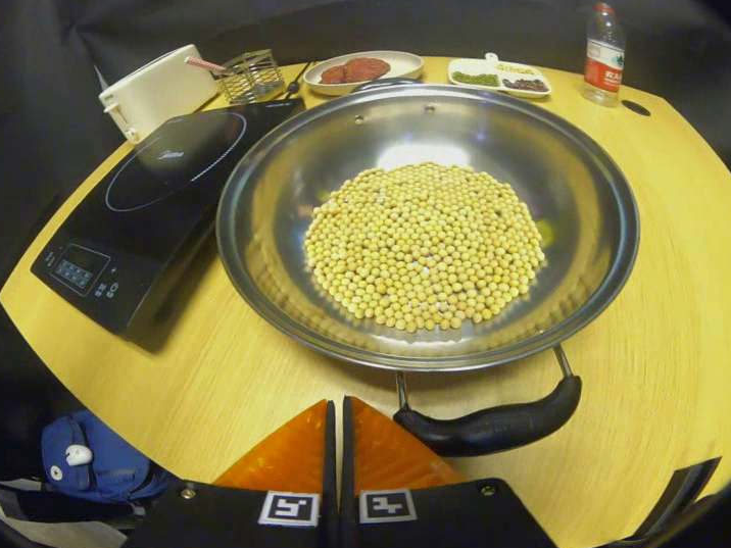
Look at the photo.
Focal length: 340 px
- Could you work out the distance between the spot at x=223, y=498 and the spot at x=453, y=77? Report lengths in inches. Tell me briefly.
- Between the spot at x=223, y=498 and the spot at x=453, y=77, the distance is 23.4 in.
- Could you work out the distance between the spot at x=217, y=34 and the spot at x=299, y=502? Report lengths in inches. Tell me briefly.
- Between the spot at x=217, y=34 and the spot at x=299, y=502, the distance is 36.2 in.
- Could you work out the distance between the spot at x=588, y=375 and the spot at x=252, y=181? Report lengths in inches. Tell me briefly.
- Between the spot at x=588, y=375 and the spot at x=252, y=181, the distance is 11.2 in.
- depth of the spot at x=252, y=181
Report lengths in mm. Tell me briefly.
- Measured from the camera, the spot at x=252, y=181 is 226 mm away.
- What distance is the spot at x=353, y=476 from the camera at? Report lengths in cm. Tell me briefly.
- The estimated depth of the spot at x=353, y=476 from the camera is 8.2 cm.
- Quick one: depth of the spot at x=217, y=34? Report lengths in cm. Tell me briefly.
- The camera sees the spot at x=217, y=34 at a depth of 53.0 cm.
